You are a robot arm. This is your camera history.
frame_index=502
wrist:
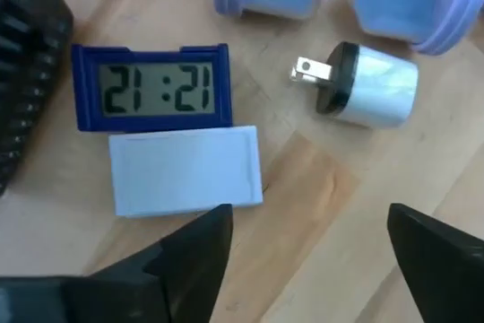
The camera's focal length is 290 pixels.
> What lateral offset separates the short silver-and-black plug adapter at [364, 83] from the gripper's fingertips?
It comes to 2.1 cm right.
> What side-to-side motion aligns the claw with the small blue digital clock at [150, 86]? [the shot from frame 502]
6.5 cm left, approximately.
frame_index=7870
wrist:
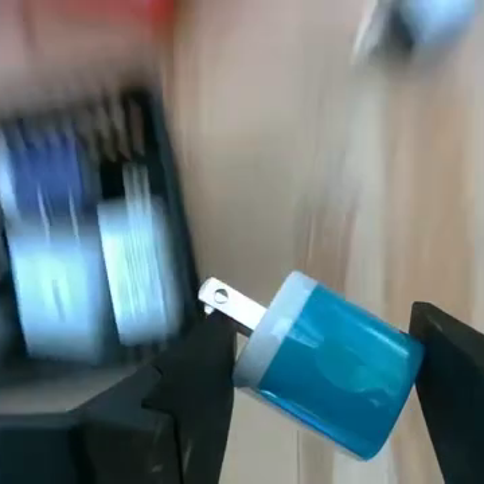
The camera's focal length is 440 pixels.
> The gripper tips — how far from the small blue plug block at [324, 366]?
About 2.5 cm.
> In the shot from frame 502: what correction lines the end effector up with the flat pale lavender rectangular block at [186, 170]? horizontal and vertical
Jog 5.1 cm left and 1.2 cm up.
